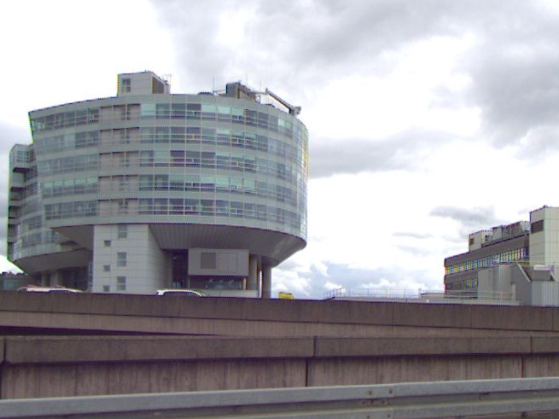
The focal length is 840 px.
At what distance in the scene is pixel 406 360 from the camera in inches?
350

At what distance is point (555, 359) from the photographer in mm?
10079

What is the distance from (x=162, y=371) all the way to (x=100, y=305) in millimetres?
29960

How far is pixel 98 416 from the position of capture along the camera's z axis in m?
5.58

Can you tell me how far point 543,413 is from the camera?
8561 millimetres

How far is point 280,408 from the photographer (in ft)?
21.2

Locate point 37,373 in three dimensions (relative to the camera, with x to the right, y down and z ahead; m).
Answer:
(-1.97, 1.28, 6.64)

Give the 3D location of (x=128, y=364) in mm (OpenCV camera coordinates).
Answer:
(-1310, 1289, 7109)

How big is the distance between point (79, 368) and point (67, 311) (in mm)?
30871

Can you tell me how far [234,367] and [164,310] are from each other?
28429 millimetres

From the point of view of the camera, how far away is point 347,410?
266 inches

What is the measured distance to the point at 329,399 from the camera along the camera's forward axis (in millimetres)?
6755

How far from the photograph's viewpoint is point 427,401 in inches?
285

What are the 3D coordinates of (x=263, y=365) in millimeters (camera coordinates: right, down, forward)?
(-162, 1439, 7930)

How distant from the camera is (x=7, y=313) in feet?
122
